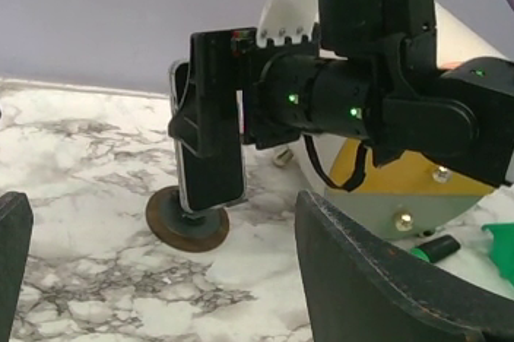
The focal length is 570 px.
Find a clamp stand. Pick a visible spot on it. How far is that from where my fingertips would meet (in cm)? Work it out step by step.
Where the fingertips would meet: at (162, 205), depth ≈ 14.9 cm
Clamp stand: at (189, 231), depth ≈ 60.8 cm
Ahead = object depth − fingertip depth = 60.8 − 14.9 = 45.9 cm
Right of the fingertips ≈ 0.7 cm
Down from the fingertips ≈ 8.6 cm
Straight-line distance = √(ahead² + right² + down²) = √(45.9² + 0.7² + 8.6²) = 46.7 cm
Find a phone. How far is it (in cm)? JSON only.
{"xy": [211, 183], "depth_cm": 56.7}
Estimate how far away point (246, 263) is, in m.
0.605
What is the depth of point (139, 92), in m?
0.803
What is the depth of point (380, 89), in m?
0.358
